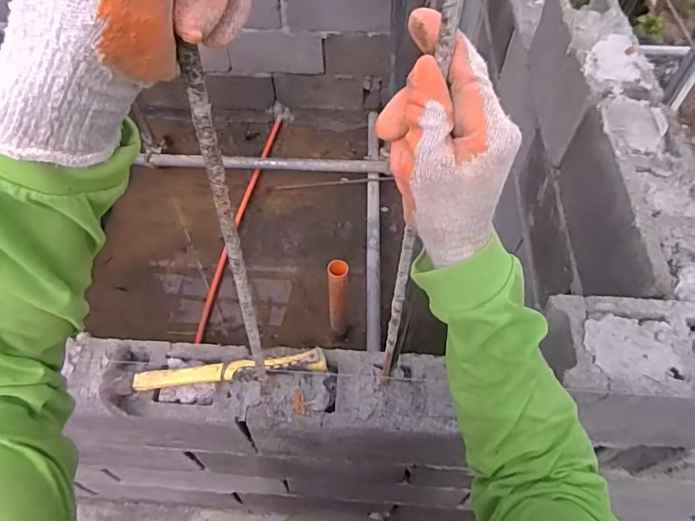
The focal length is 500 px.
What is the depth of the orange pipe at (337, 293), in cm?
155.0
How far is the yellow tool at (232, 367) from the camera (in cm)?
75.8
